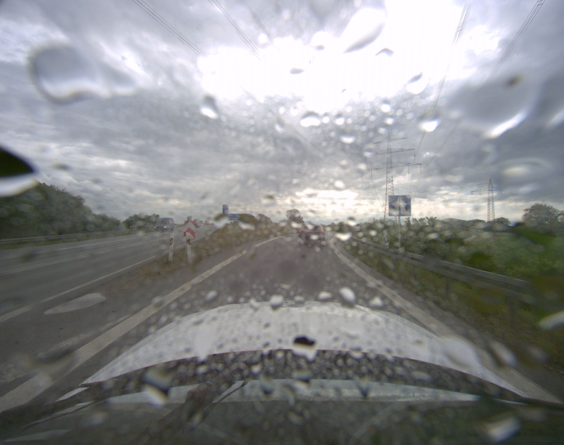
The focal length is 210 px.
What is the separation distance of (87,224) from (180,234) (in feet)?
175

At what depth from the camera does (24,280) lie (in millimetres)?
5712

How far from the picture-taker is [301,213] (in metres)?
13.7

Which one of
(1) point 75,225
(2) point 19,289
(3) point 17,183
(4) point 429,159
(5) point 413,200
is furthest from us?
(1) point 75,225

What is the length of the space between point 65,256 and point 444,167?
56.0 feet

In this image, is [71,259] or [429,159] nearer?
[429,159]

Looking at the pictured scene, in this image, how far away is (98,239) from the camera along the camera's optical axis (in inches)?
969

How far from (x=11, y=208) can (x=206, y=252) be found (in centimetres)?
3135

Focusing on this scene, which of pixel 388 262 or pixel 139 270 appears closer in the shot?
pixel 139 270

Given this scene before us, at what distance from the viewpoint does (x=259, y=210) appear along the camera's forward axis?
75.5ft

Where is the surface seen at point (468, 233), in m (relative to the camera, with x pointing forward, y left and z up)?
(10.44, -9.02, -0.62)

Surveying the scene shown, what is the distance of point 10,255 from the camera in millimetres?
11401

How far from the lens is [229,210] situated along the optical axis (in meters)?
22.6

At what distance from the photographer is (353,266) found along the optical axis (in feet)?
25.0

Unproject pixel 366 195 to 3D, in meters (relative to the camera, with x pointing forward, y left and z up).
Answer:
(8.77, -3.35, 1.04)

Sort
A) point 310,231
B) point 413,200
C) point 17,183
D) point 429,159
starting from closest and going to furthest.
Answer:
point 429,159 < point 413,200 < point 310,231 < point 17,183

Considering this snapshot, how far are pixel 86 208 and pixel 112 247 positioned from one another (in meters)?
45.8

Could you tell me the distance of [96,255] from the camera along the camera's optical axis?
10477 millimetres

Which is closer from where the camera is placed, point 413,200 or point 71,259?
point 413,200

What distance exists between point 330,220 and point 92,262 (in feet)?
38.8

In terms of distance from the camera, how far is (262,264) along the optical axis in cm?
745

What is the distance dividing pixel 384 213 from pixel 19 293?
35.2 feet

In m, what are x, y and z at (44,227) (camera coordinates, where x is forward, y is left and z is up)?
(31.01, 35.46, -0.89)
